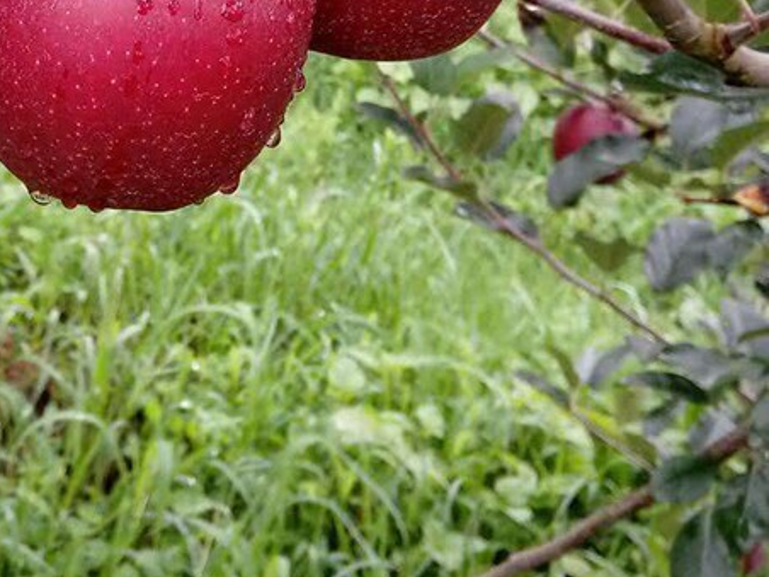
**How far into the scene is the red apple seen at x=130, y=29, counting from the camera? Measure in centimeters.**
43.5 centimeters

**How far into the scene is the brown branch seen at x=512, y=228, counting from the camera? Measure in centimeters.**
101.0 centimeters

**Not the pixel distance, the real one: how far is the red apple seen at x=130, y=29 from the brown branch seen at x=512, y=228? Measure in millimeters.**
608 millimeters

